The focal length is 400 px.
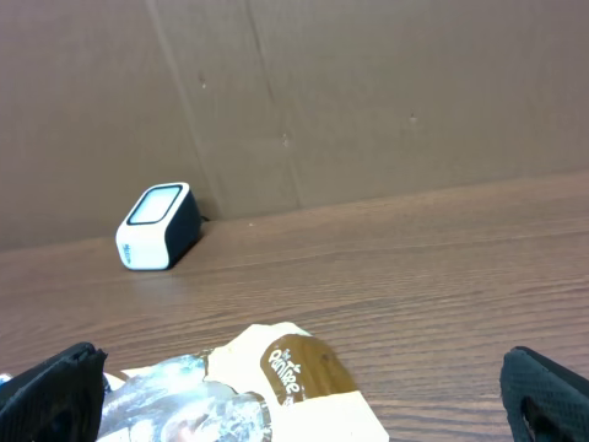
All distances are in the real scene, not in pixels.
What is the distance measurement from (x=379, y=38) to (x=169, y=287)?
42.8cm

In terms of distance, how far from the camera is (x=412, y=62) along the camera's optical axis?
523 millimetres

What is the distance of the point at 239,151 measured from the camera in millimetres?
639

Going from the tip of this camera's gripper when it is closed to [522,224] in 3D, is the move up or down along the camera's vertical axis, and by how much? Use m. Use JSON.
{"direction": "up", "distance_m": 0.031}

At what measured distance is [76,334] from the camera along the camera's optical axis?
0.483 meters

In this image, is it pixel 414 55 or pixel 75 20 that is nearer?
pixel 414 55

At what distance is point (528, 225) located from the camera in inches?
17.65

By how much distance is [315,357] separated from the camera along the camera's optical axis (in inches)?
12.28

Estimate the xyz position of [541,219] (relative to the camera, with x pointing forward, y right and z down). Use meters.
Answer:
(0.454, 0.291, -0.002)

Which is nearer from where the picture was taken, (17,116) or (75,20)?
(75,20)

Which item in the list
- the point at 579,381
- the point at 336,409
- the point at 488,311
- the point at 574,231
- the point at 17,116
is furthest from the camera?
the point at 17,116

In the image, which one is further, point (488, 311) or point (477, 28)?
point (477, 28)

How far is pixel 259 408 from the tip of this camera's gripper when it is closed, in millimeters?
205

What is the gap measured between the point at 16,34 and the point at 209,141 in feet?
1.113

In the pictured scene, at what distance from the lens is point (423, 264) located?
1.423 ft

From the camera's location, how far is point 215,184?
0.677 metres

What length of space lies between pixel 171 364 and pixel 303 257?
0.229m

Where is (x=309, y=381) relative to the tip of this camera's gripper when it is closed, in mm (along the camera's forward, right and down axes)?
(194, 7, 82)

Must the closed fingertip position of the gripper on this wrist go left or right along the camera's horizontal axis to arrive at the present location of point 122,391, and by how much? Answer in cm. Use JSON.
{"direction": "left", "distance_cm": 13.6}

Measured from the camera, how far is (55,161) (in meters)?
0.733

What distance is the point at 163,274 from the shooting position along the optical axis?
56.9cm

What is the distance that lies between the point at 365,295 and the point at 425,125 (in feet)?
0.921

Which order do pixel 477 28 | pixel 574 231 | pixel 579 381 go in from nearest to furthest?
pixel 579 381, pixel 574 231, pixel 477 28

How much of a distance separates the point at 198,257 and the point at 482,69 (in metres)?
0.469

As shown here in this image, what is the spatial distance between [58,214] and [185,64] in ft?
1.373

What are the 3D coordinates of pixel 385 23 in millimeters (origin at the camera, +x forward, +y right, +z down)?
(509, 119, -256)

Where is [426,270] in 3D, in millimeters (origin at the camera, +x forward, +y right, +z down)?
(421, 142, 53)
